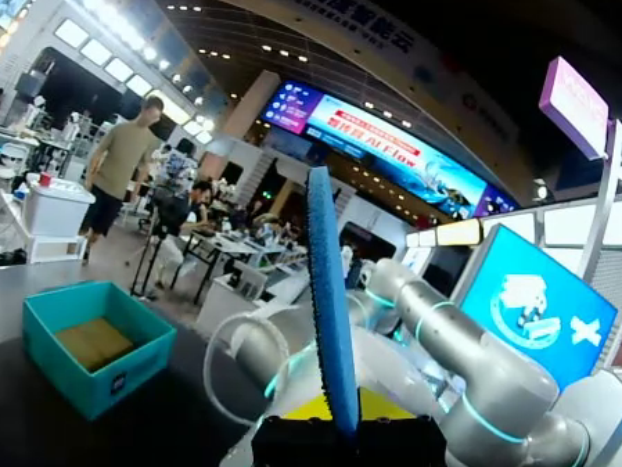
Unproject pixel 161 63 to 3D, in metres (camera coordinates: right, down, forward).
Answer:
(-3.693, -4.177, 5.507)

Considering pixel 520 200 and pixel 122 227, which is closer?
pixel 122 227

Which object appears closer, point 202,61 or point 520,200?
point 520,200

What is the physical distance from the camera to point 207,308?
262.6cm

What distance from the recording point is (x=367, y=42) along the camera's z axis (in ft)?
16.777

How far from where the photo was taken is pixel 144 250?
105.08 inches

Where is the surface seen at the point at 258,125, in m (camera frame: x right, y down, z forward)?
(-1.490, -2.969, 7.589)

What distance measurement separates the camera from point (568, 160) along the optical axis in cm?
378.9

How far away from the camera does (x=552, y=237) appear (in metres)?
2.754

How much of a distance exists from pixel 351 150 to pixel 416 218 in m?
2.343

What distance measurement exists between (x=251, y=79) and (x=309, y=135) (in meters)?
2.500

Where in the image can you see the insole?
(333, 311)

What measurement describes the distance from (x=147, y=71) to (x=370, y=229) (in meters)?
6.779

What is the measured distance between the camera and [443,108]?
5041 millimetres

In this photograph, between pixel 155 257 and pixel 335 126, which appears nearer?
pixel 155 257

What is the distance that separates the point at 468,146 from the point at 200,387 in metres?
5.962

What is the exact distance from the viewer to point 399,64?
5.065 meters

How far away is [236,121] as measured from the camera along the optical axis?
713.9 centimetres
